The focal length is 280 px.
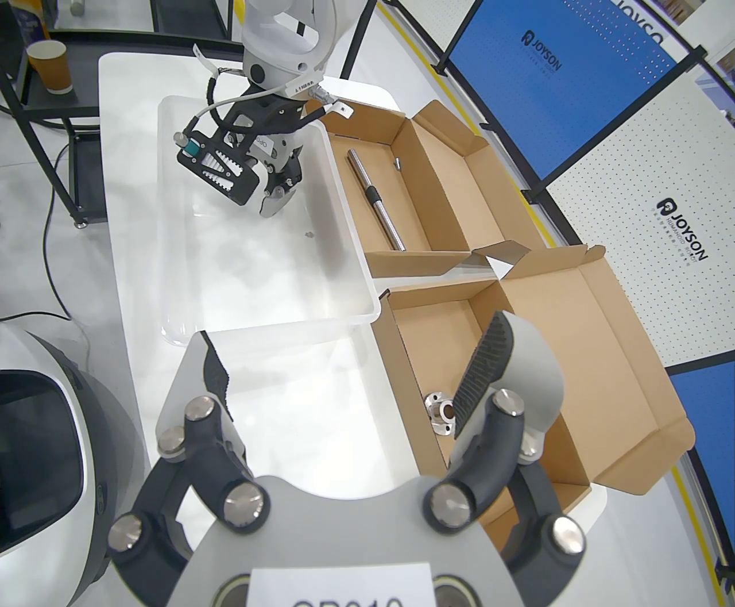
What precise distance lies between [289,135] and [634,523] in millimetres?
2287

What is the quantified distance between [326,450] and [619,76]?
250.8cm

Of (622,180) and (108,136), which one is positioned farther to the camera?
(622,180)

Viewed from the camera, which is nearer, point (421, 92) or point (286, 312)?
point (286, 312)

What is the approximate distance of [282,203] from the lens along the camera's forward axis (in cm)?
37.9

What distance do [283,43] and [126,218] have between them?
0.27m

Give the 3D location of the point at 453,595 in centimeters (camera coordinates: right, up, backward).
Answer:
(1.6, -5.2, -4.5)

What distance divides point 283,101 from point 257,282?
0.20 meters

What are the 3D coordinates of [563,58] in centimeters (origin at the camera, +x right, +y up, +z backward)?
(136.7, 163.3, -168.9)

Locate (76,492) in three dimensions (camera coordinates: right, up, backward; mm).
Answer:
(-475, -321, -411)

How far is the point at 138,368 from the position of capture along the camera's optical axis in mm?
268

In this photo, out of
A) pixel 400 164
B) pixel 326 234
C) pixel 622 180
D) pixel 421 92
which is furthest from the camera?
pixel 421 92

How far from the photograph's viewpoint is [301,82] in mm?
255

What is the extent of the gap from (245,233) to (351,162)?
0.26m

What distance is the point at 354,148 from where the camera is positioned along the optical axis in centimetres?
53.8

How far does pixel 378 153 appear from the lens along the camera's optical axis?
0.56 meters

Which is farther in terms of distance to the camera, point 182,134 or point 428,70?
point 428,70

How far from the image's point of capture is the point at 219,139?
0.819 feet

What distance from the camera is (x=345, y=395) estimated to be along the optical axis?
343 millimetres

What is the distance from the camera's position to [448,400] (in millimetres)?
382

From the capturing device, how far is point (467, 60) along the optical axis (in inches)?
89.34

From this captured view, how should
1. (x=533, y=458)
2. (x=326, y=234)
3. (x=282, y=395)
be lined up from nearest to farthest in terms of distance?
(x=533, y=458)
(x=282, y=395)
(x=326, y=234)
